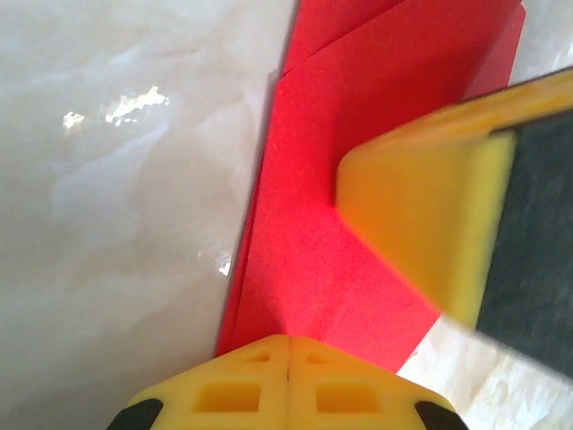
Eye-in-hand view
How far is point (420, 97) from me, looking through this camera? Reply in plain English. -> Close to 11.0 centimeters.
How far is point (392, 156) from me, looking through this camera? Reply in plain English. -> Close to 7.3 centimeters.
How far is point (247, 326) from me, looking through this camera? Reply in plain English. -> Close to 8.7 centimeters.
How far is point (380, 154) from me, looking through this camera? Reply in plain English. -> Close to 7.7 centimeters.
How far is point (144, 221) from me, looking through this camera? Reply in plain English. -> Close to 7.0 centimeters.
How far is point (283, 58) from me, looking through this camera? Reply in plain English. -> Close to 8.1 centimeters.
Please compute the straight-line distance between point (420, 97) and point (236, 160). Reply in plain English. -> It comes to 5.9 centimeters.
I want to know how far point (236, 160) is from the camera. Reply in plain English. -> About 7.9 centimeters.
